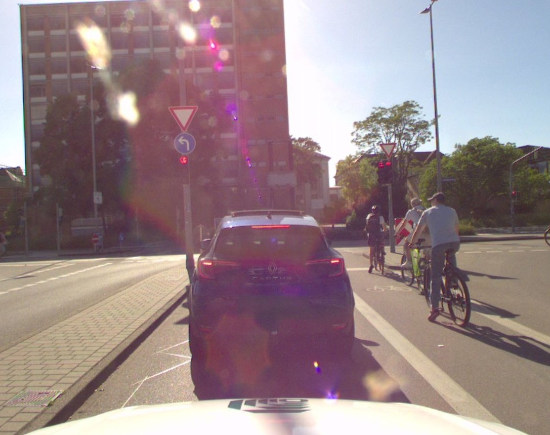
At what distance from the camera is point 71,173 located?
164 feet

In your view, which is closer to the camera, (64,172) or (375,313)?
(375,313)

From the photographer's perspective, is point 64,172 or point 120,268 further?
point 64,172

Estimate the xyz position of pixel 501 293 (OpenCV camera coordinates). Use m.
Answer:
(4.11, 1.38, 9.13)

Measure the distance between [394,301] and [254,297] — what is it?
4280mm

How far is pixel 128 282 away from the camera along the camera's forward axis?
11762mm

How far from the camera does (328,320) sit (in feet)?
16.4

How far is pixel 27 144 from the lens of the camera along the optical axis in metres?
77.9

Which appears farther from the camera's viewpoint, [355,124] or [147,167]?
[355,124]

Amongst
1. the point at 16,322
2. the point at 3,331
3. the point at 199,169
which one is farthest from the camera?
the point at 199,169

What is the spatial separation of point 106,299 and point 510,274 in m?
9.07

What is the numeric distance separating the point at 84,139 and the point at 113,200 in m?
6.97

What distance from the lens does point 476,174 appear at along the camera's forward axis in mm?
41637

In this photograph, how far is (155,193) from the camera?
5116 cm

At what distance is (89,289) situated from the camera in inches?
425

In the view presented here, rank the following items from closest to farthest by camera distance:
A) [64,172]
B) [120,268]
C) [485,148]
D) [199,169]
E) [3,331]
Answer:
[3,331] → [120,268] → [485,148] → [64,172] → [199,169]

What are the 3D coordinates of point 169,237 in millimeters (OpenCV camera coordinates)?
(-11216, 2035, 51122)

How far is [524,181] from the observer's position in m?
46.0

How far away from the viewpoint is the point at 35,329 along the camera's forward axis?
6.86 metres

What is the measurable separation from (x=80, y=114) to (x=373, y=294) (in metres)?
47.1

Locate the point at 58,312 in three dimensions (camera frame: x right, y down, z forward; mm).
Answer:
(-3683, 1578, 8197)

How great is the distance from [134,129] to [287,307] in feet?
159

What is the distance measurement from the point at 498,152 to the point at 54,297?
4042 cm
